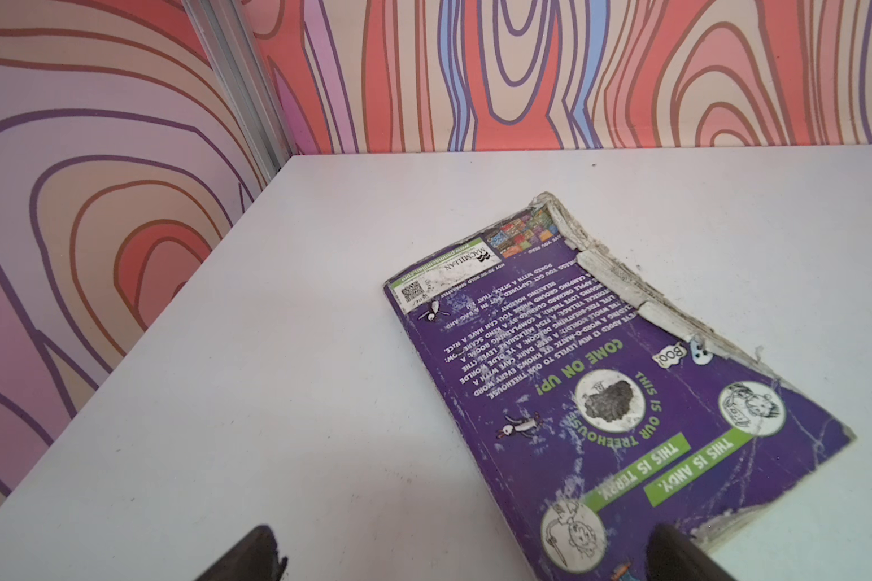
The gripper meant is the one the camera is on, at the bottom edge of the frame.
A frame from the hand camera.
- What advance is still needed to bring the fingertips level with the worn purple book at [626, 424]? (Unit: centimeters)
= 6.6
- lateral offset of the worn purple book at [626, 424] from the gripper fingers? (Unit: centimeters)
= 7.1 to the right
